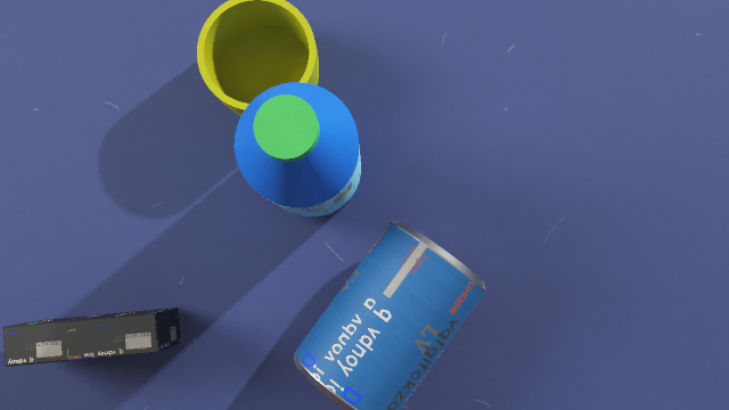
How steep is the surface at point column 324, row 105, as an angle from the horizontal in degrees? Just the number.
61
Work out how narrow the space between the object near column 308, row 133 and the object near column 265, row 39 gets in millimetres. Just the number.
4
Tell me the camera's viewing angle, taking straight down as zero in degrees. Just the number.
4
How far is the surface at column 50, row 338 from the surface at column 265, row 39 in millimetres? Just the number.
238
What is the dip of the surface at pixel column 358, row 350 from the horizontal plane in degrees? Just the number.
12
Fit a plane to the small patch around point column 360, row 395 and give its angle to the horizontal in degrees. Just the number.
15
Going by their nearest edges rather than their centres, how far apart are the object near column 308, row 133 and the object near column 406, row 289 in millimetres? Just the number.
31
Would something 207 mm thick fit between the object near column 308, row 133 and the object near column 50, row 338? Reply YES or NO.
NO
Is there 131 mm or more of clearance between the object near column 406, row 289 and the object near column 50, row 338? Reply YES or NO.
NO
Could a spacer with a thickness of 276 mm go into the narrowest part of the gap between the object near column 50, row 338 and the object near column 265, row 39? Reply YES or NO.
NO
